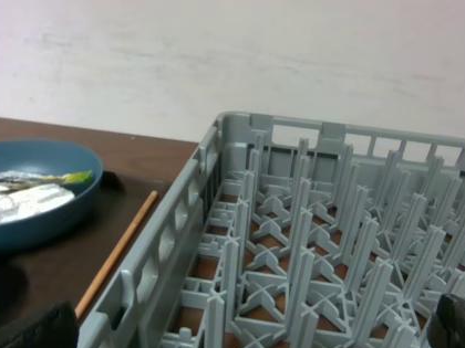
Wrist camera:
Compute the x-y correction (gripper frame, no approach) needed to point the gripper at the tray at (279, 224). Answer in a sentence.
It's 0.034 m right and 0.128 m down in the gripper's frame.
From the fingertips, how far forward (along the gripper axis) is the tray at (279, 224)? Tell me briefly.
0.288 m or so.
